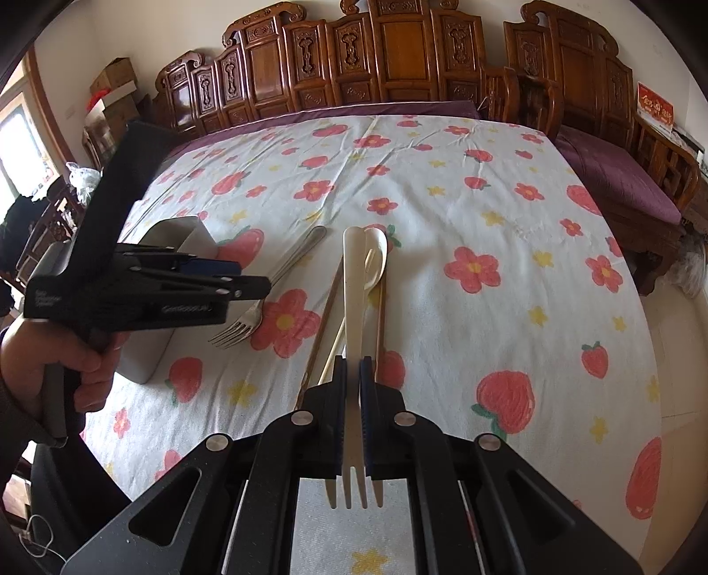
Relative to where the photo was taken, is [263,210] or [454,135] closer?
[263,210]

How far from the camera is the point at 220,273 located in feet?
0.69

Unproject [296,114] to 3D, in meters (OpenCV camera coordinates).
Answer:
(-0.263, -0.864, 1.046)

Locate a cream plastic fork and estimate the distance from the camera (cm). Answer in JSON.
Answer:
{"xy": [354, 291], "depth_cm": 12.8}

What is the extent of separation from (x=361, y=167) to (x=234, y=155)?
0.37 meters

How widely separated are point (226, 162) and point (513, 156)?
595 millimetres

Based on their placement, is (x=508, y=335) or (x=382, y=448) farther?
(x=508, y=335)

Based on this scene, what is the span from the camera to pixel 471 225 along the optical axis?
0.893 ft

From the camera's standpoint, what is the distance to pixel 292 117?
1.02m

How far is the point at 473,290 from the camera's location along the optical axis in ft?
0.74

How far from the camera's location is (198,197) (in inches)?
17.46

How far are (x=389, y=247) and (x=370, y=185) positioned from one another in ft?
0.42

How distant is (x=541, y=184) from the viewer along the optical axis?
0.31 meters

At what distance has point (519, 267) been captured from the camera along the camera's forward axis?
9.05 inches

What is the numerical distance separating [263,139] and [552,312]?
682 mm

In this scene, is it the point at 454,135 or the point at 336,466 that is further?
the point at 454,135

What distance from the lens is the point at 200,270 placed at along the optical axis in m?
0.20

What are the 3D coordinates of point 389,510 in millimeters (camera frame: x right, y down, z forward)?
(24, 138, 137)
